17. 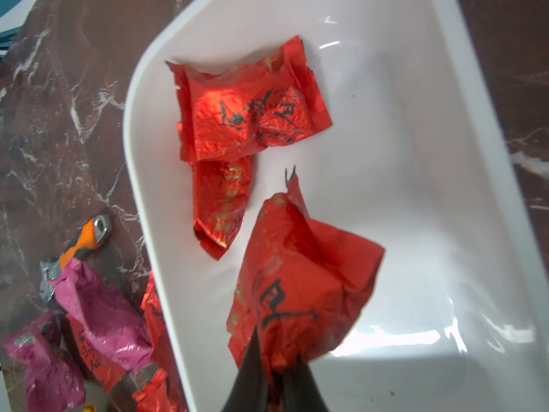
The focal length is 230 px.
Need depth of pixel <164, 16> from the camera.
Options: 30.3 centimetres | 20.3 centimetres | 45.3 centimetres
20.3 centimetres
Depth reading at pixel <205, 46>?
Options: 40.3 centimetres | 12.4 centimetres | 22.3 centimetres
12.4 centimetres
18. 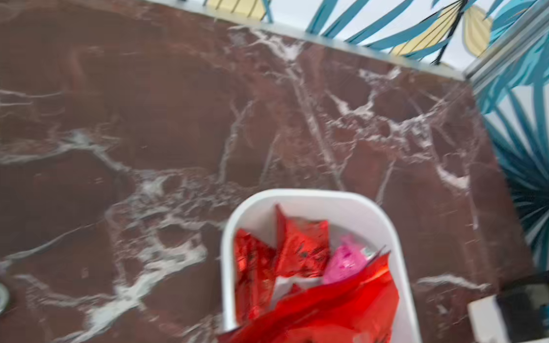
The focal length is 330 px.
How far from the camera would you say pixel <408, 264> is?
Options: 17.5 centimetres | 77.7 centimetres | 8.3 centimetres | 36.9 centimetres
36.9 centimetres
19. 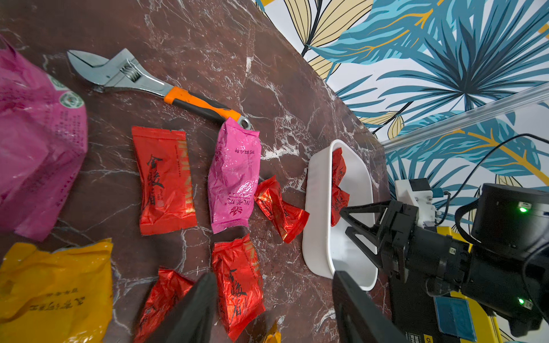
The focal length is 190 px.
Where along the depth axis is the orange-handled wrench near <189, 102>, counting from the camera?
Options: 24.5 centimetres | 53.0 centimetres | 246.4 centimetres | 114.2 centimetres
24.5 centimetres
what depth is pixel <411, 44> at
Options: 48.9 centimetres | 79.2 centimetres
48.9 centimetres
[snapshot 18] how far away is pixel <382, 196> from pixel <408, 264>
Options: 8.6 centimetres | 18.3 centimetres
8.6 centimetres
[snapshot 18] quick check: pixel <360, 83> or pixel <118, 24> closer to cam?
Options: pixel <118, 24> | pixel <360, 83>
pixel <118, 24>
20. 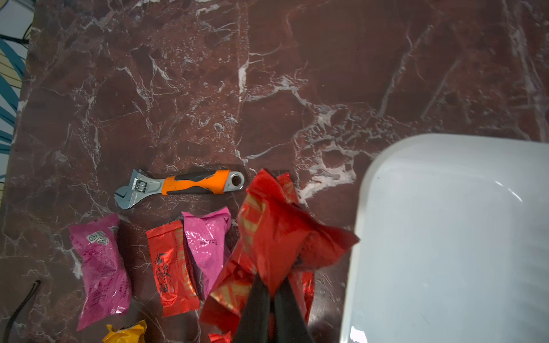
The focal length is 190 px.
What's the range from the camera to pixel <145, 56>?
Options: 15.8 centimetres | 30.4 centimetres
30.4 centimetres
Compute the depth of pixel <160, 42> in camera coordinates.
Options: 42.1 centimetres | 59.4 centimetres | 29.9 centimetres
29.9 centimetres
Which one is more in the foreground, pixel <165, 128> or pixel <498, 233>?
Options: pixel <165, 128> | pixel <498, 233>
pixel <498, 233>
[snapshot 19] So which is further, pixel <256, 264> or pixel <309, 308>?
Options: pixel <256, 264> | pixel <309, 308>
pixel <309, 308>
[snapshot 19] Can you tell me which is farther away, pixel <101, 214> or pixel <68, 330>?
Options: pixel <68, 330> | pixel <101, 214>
pixel <101, 214>
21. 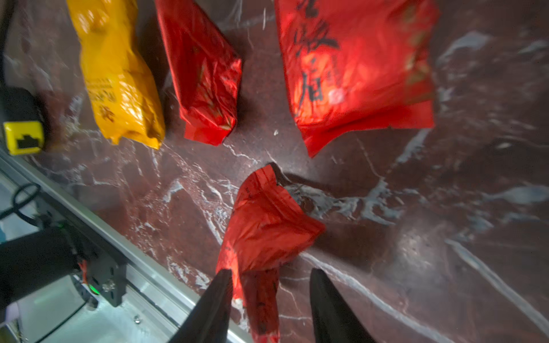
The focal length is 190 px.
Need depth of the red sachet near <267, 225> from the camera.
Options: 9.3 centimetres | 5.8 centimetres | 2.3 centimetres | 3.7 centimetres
9.3 centimetres
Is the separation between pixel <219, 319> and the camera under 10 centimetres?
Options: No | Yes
Yes
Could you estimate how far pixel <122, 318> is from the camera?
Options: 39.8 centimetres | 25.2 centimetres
25.2 centimetres
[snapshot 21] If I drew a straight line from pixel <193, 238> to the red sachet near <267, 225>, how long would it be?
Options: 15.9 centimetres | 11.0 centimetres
11.0 centimetres
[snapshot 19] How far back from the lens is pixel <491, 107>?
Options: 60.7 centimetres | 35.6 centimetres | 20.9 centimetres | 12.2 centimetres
60.7 centimetres
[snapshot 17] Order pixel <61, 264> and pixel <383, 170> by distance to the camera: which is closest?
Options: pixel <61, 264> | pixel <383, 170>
pixel <383, 170>
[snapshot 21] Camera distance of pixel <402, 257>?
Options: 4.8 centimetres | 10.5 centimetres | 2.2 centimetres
10.5 centimetres
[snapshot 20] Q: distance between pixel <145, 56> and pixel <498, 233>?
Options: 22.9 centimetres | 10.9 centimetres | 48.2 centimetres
48.2 centimetres
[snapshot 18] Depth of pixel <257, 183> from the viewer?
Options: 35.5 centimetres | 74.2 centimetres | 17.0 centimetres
35.5 centimetres
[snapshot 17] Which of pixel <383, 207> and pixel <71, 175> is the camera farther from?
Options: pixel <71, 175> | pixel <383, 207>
pixel <71, 175>
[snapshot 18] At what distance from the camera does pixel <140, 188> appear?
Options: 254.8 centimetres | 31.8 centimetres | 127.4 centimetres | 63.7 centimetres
31.8 centimetres
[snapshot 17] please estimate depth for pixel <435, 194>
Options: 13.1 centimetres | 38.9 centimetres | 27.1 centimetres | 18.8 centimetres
13.1 centimetres
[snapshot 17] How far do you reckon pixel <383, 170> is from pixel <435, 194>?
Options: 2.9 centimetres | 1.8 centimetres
2.9 centimetres
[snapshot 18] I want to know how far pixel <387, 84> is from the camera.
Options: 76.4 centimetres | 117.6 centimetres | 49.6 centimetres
49.6 centimetres
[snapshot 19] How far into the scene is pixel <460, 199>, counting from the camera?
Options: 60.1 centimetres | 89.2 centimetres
60.1 centimetres
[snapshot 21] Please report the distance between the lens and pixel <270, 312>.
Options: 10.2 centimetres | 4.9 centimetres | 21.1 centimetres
10.2 centimetres
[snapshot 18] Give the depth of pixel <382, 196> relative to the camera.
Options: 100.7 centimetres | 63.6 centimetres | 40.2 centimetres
40.2 centimetres
